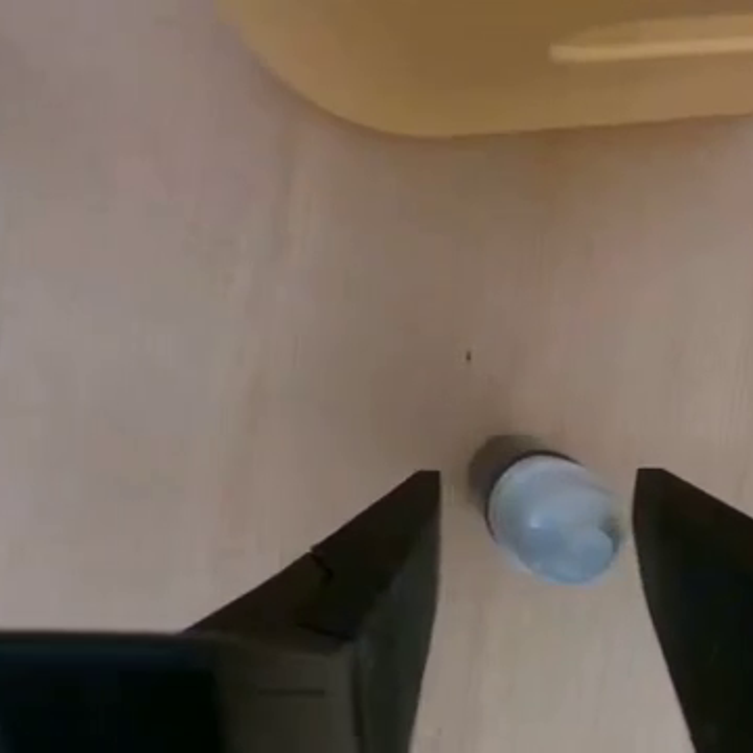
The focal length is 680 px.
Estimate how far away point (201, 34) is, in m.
0.118
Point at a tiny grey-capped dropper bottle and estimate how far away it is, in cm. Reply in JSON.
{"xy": [546, 500], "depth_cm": 10.0}
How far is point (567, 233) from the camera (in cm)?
13.1
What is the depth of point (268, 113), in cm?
12.0
